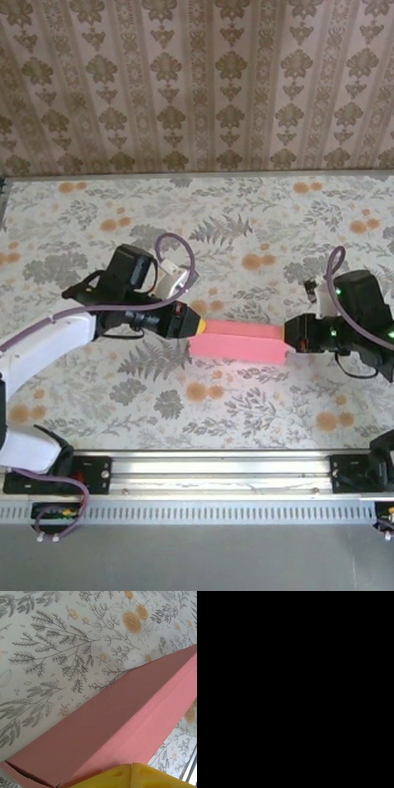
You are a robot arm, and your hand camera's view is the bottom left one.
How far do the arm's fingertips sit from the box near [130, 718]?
3 centimeters
